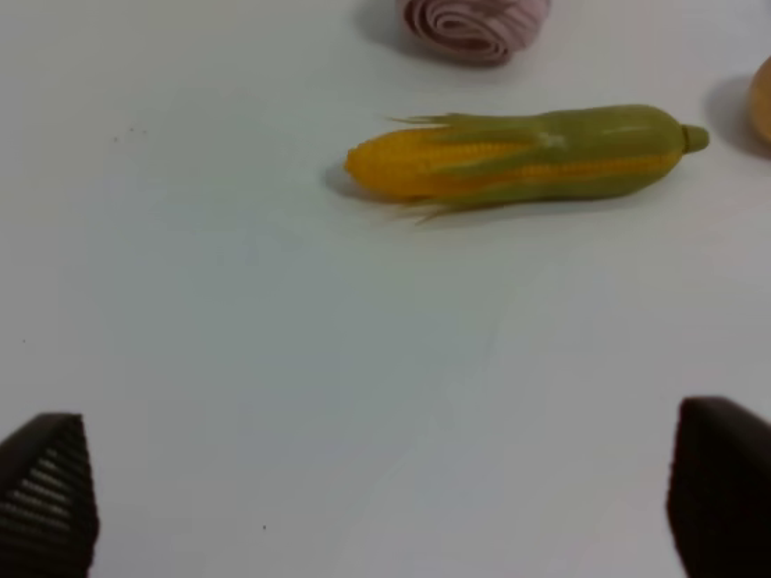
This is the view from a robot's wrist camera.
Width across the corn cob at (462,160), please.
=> 4.3 centimeters
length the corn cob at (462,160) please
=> 19.4 centimeters
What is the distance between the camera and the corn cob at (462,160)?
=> 43.2 centimeters
